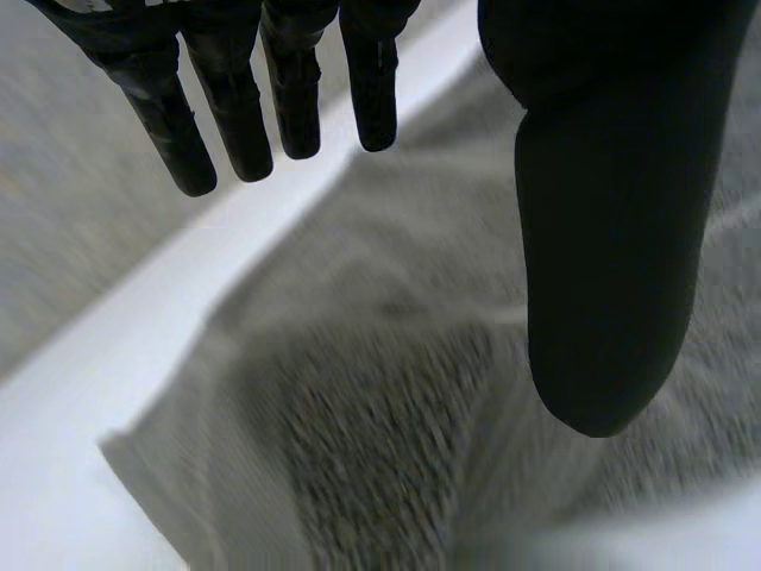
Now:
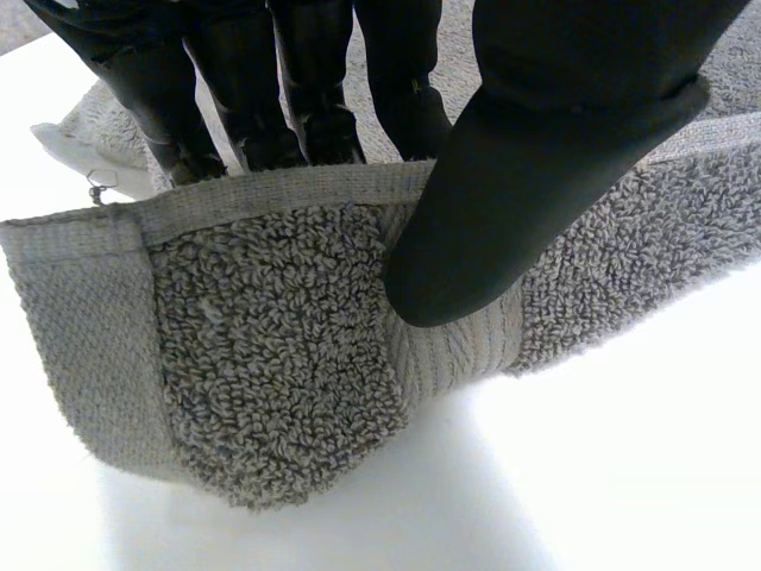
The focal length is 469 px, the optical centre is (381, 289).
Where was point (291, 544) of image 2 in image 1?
out of view
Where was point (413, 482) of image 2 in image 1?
out of view
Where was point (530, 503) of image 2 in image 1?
out of view
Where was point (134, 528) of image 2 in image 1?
out of view
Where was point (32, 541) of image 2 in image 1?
out of view
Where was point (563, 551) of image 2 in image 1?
out of view
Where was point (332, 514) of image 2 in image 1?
out of view
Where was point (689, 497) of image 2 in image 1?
out of view
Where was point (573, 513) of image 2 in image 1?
out of view
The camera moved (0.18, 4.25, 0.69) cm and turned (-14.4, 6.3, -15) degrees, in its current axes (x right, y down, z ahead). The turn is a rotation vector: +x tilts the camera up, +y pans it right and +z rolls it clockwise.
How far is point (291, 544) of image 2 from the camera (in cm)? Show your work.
Same point in image 1: out of view, so can't triangulate
Estimated depth ≈ 22.6 cm
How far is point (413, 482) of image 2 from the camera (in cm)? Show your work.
Same point in image 1: out of view, so can't triangulate
Estimated depth ≈ 23.7 cm
